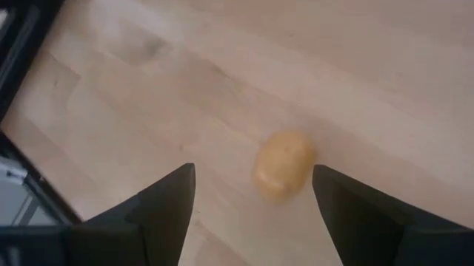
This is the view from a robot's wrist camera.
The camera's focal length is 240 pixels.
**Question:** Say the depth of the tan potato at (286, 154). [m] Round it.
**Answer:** 0.18

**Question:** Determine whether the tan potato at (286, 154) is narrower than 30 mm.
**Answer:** no

